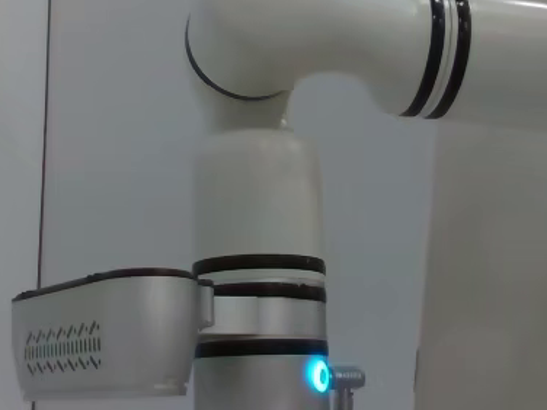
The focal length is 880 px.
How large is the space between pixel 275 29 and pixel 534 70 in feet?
0.408

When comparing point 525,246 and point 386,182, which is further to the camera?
point 525,246

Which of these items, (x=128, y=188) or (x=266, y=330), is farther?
(x=128, y=188)

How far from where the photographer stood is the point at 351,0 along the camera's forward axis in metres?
0.403

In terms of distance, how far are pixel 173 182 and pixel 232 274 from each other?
45.2cm

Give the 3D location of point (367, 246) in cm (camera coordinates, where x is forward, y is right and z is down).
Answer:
(84.2, 8.8, 3.9)

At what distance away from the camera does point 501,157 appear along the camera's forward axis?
192.5 cm

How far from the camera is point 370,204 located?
0.844 meters

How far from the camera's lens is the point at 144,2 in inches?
33.78

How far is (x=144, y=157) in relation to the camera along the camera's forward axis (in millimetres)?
852

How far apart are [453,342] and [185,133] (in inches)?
48.77

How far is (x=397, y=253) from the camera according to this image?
2.760 feet

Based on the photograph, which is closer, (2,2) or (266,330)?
(266,330)

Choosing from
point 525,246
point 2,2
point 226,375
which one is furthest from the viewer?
point 525,246

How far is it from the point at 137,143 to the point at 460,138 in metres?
1.201

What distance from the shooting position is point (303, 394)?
404 millimetres

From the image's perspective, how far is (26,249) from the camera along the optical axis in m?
0.822

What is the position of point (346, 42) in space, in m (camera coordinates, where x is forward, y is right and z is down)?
(0.407, 0.033, -0.073)

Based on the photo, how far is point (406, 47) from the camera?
413 mm

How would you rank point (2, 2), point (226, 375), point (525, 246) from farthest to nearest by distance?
point (525, 246) > point (2, 2) > point (226, 375)

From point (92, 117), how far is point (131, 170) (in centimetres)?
6.5

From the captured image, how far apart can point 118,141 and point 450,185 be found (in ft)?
3.927

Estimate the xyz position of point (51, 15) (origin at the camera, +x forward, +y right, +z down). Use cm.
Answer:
(86.1, -21.5, -18.4)
